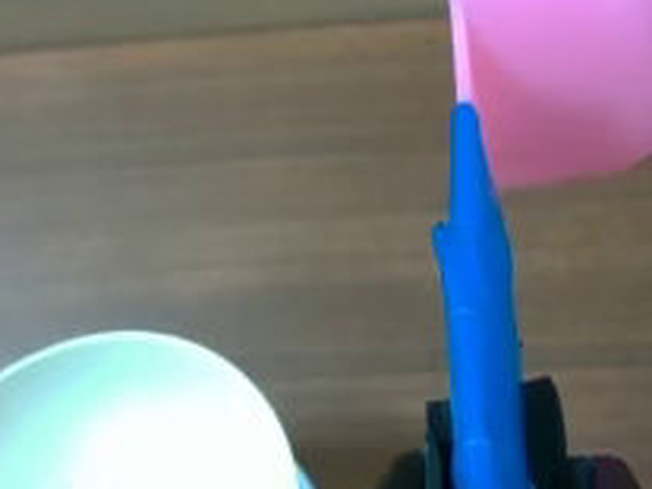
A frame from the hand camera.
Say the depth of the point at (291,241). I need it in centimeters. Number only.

57.9

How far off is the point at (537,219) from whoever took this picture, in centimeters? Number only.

54.8

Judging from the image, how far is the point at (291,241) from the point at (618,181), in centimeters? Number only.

18.4

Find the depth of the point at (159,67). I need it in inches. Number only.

26.0

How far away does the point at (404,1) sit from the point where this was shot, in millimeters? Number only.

625

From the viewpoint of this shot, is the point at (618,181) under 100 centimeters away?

yes

